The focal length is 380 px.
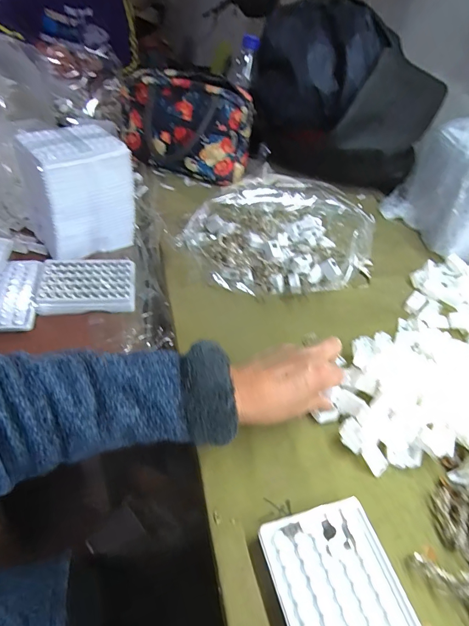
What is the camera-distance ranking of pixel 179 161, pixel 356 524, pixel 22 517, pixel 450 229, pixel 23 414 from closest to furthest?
pixel 23 414, pixel 356 524, pixel 450 229, pixel 179 161, pixel 22 517

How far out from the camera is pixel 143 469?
97.5 cm

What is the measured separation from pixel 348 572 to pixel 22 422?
0.279 meters

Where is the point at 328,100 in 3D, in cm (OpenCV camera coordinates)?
(16.0, -36.2, 64.2)

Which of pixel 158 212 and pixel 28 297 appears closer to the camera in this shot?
pixel 28 297

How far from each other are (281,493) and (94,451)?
6.67 inches

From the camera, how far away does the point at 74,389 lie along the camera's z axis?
30.5 cm

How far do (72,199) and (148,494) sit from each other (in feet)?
2.569

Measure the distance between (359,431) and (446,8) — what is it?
1.081 meters

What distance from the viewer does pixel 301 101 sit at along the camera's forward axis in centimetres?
66.5

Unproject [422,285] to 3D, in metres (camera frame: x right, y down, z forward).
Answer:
(0.288, -0.042, 0.582)

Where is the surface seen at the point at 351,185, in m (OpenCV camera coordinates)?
(0.243, -0.264, 0.784)

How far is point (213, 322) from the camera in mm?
499

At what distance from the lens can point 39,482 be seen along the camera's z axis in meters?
0.956

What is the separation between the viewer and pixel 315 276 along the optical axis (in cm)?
53.9

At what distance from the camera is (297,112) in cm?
67.9

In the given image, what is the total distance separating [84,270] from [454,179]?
61.4cm

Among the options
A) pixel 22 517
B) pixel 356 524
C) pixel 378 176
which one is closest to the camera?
pixel 356 524

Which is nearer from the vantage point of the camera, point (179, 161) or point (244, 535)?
point (244, 535)

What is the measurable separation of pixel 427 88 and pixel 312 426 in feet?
2.145

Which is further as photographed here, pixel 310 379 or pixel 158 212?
pixel 158 212

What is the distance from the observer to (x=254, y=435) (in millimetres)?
365

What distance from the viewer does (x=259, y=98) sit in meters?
0.713
